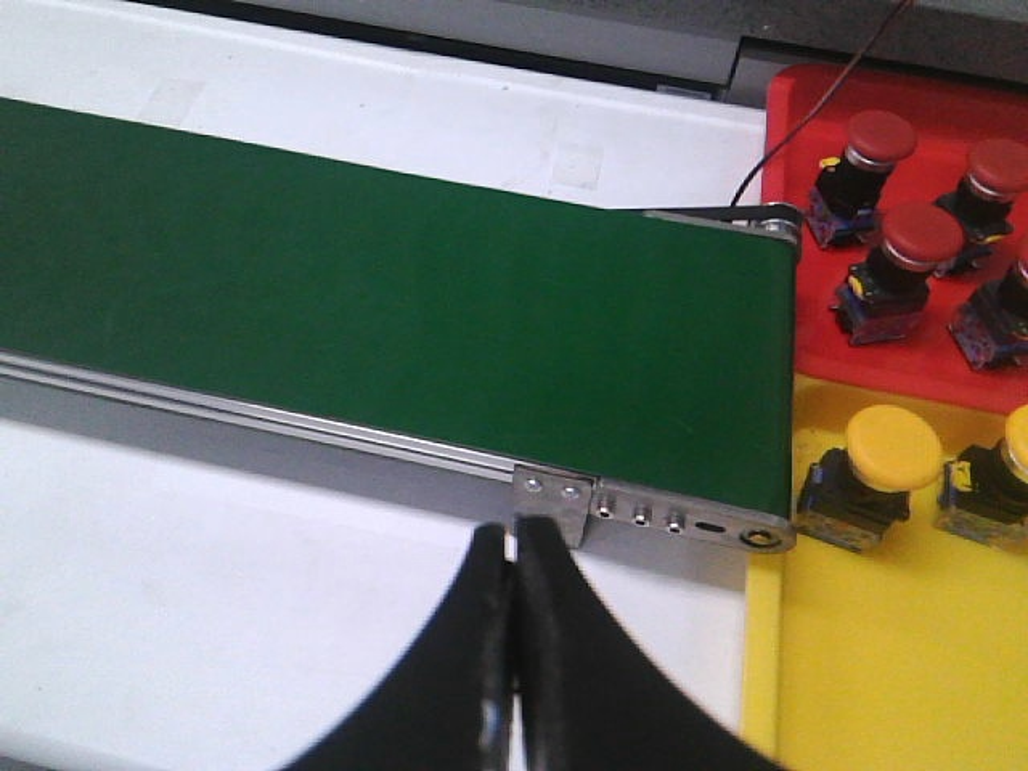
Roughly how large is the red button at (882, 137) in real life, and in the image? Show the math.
Real size ≈ 3.4 cm
Endpoints: (848, 137), (916, 137)
Size in the image = 916 - 848 = 68 px
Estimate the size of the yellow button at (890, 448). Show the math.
Real size ≈ 3.6 cm
Endpoints: (847, 448), (940, 448)
Size in the image = 940 - 847 = 93 px
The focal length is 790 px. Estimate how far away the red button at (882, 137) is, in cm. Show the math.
Depth = focal length * real size / size in the image = 790 * 3.4 / 68 = 39.5 cm
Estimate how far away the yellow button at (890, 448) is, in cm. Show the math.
Depth = focal length * real size / size in the image = 790 * 3.6 / 93 = 30.6 cm
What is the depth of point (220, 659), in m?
0.341
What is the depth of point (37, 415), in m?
0.403
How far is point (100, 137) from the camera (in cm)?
41.6
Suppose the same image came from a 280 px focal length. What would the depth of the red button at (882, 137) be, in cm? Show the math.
Depth = focal length * real size / size in the image = 280 * 3.4 / 68 = 14.0 cm
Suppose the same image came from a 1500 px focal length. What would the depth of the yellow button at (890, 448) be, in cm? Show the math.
Depth = focal length * real size / size in the image = 1500 * 3.6 / 93 = 58.1 cm
